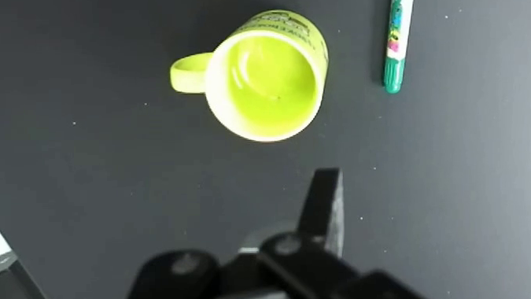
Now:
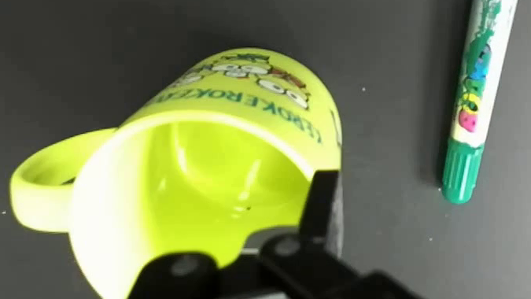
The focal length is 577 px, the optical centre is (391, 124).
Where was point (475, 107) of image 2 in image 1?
[397, 38]
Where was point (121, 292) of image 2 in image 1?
[227, 116]
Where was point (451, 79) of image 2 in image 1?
[385, 23]
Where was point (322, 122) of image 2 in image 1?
[319, 46]
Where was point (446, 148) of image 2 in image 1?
[384, 63]
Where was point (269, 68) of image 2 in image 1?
[288, 17]
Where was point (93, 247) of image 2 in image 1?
[214, 95]
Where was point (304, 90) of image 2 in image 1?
[306, 28]
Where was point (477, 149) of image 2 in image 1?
[401, 61]
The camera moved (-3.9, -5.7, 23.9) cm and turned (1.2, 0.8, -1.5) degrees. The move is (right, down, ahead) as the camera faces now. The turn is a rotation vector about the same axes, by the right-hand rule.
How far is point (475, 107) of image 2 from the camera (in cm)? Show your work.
In image 1: (397, 38)
Lens distortion: small
With the camera's turn undone = (397, 38) rotated by (-1.2, -0.8, 1.5) degrees = (391, 50)
Shift in x = 391 − 475 = -84 px
Pixels from centre = 391 − 391 = 0 px
Depth = (focal length × move right − pixels from centre × move ahead) ÷ shift = (577 × (-3.9) − 0 × 23.9) ÷ (-84) = (-2250.3 − 0) ÷ (-84) = -2250.3 ÷ (-84) = 26.8 cm
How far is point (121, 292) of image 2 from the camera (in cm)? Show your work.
In image 1: (227, 116)
Lens distortion: small
With the camera's turn undone = (227, 116) rotated by (-1.2, -0.8, 1.5) degrees = (218, 124)
Shift in y = 124 − 292 = -168 px
Pixels from centre = 124 − 124 = 0 px
Depth = (focal length × move down − pixels from centre × move ahead) ÷ shift = (577 × (-5.7) − 0 × 23.9) ÷ (-168) = (-3288.9 − 0) ÷ (-168) = -3288.9 ÷ (-168) = 19.6 cm
